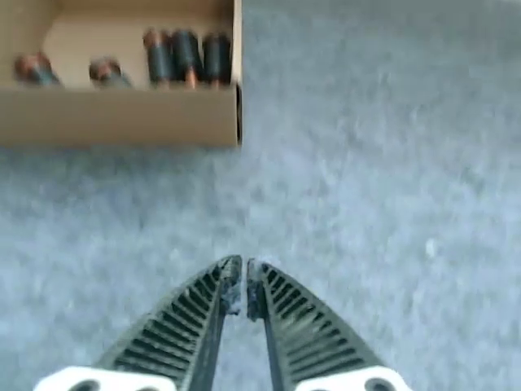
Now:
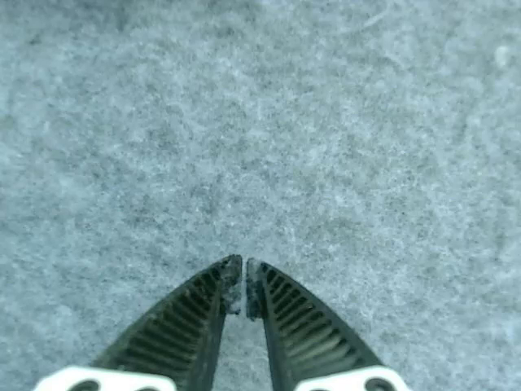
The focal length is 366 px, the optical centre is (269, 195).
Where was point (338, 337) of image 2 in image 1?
on the gripper
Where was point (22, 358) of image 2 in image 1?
out of view
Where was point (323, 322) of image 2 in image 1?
on the gripper
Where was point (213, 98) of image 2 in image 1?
hidden
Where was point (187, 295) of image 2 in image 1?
on the gripper
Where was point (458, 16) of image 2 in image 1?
[387, 217]
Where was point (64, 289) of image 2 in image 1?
out of view
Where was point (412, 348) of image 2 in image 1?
out of view
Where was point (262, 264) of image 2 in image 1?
on the gripper
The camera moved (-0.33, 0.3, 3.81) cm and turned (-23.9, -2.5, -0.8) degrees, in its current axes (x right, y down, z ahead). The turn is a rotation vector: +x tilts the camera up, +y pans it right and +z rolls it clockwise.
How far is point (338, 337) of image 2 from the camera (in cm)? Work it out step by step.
Same point in image 1: it moves with the camera, so can't triangulate
Depth by eye ≈ 8.8 cm
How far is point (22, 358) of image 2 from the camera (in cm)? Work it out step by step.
Same point in image 1: out of view, so can't triangulate
Depth by eye ≈ 12.8 cm
